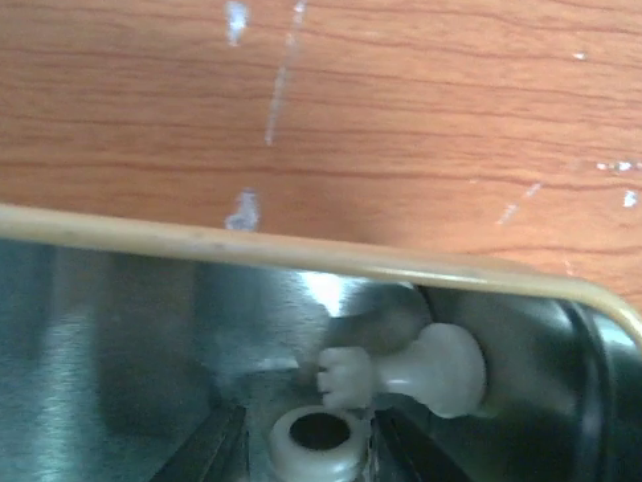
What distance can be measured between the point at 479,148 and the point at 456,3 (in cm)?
3.2

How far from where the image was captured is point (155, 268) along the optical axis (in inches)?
3.68

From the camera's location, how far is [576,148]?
0.422 ft

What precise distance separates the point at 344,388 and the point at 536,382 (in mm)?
33

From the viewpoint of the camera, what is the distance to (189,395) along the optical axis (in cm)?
9.7

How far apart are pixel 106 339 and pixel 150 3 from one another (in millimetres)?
62

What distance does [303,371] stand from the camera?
102 millimetres

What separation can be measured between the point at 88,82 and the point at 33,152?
0.016 meters

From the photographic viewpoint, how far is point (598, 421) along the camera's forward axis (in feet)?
0.224

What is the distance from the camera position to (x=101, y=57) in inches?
3.61

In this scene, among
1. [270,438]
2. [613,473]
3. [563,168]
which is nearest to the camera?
[613,473]

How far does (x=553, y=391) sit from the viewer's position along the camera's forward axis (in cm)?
7.6

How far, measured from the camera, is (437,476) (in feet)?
0.219

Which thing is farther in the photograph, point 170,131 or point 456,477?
point 170,131

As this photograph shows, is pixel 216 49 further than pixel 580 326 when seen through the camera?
Yes

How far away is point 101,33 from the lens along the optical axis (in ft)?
0.300

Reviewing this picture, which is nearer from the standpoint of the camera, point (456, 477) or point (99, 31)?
point (456, 477)

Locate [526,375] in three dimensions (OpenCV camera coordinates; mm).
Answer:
(32, 21, 82)

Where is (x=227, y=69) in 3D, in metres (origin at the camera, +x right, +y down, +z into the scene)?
(-0.018, -0.033, 0.099)

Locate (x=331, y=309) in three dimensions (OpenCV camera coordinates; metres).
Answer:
(0.002, 0.014, 0.104)

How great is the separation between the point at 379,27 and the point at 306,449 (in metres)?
0.085

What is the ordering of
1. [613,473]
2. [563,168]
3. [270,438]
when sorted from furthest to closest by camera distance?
[563,168], [270,438], [613,473]

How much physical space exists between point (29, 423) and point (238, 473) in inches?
1.51
